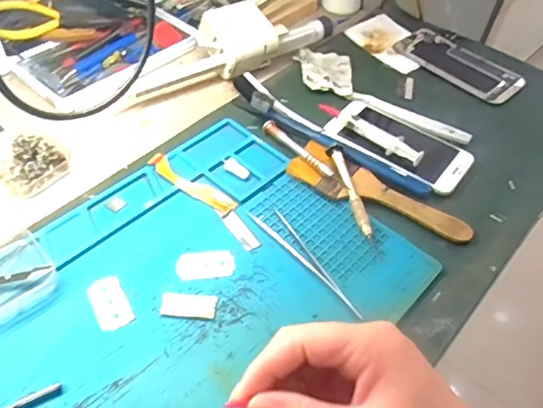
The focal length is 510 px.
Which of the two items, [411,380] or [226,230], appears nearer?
[411,380]

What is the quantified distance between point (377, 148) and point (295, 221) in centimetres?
11.5

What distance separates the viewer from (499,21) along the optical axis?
128.4 cm

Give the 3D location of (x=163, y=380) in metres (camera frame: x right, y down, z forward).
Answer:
(-0.070, 0.115, 0.335)

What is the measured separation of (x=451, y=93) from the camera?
0.558 metres

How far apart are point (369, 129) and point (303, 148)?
0.228 feet

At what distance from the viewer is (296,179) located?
457mm

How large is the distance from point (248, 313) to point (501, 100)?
373 mm

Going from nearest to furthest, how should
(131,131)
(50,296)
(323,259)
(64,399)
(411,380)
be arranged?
1. (411,380)
2. (64,399)
3. (50,296)
4. (323,259)
5. (131,131)

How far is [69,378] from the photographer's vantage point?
332 millimetres

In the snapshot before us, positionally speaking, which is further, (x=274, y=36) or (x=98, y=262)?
(x=274, y=36)

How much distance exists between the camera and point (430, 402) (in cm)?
24.9

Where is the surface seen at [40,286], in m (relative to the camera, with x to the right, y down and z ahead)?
(-0.165, 0.059, 0.368)

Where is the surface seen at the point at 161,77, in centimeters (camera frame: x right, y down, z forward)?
(-12.3, -14.2, 57.5)

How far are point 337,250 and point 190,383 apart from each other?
0.501 ft

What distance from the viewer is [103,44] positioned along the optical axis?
0.575 metres

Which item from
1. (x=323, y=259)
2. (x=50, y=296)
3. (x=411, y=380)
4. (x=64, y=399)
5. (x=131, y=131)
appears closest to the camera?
(x=411, y=380)

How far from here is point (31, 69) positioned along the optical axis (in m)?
0.520

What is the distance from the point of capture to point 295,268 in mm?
393

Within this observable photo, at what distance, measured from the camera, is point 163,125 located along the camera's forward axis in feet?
1.690

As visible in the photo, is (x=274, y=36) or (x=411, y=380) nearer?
(x=411, y=380)

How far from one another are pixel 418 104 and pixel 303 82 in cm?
12.3

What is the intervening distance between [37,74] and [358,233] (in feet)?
1.177
